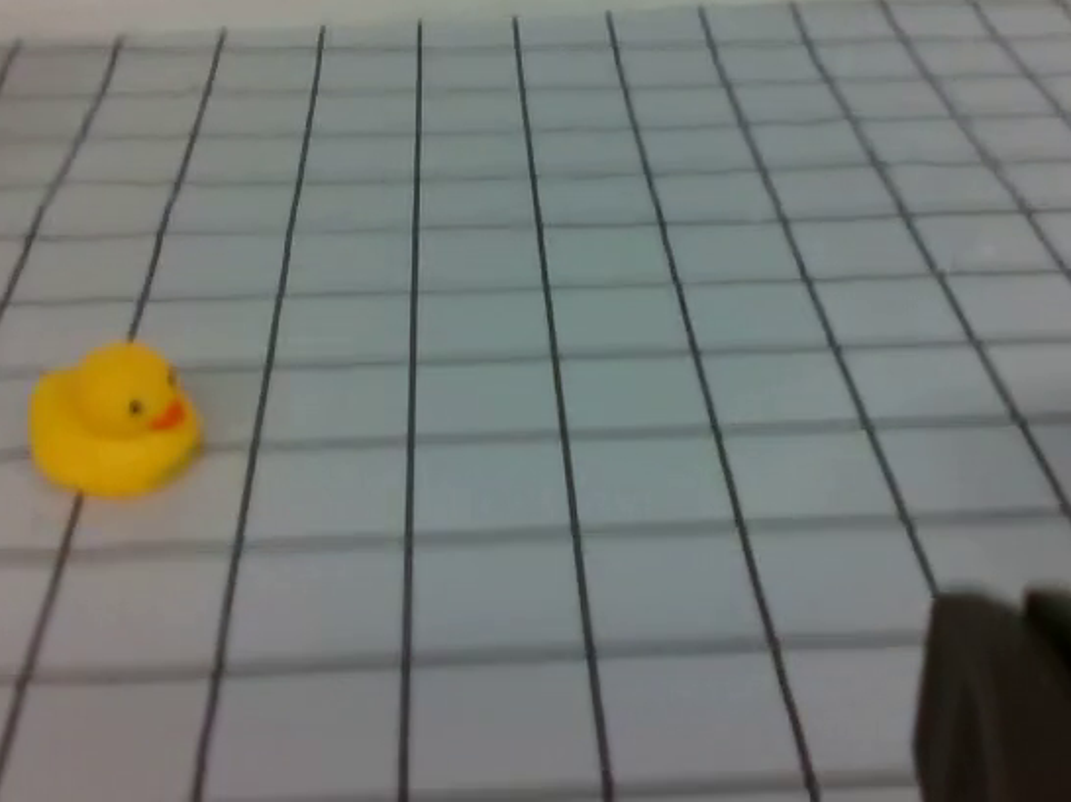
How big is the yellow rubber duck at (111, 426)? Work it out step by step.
Actual size: about 3.9 cm
Opposite edges: (35, 464), (183, 391)
Apparent size = sqrt((183 - 35)^2 + (464 - 391)^2) = 165 px
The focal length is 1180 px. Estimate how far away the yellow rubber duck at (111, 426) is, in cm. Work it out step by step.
Depth = focal length * actual size / apparent size = 1180 * 3.9 / 165 = 27.9 cm
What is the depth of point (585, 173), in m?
0.409
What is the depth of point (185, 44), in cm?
46.8
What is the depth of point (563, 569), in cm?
27.9
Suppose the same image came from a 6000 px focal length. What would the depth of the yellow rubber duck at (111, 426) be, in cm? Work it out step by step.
Depth = focal length * actual size / apparent size = 6000 * 3.9 / 165 = 141.8 cm
